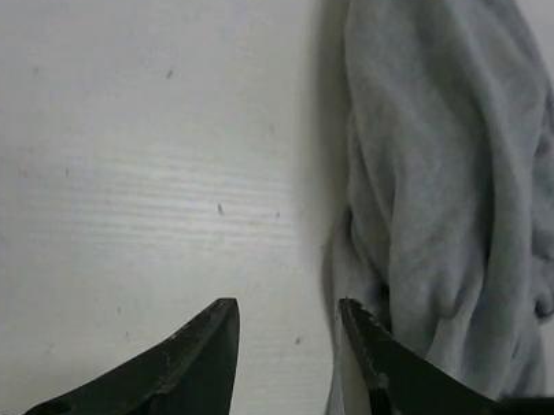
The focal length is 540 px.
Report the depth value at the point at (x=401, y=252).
24.3 cm
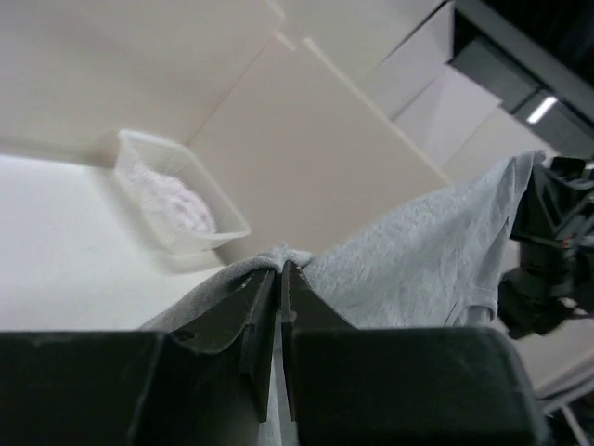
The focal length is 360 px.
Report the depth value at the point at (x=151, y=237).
81.9 cm
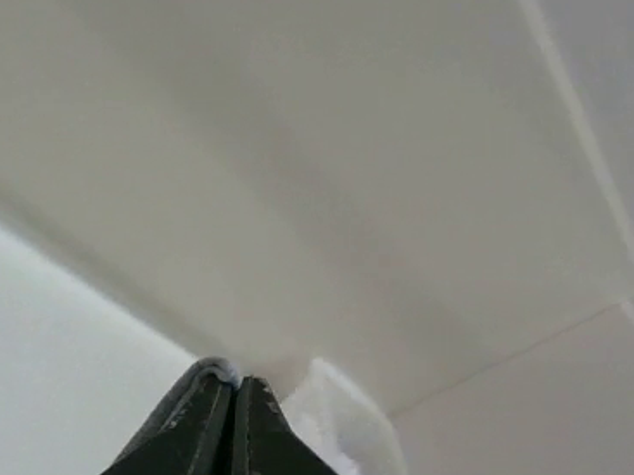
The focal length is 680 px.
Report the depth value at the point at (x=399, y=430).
109.5 cm
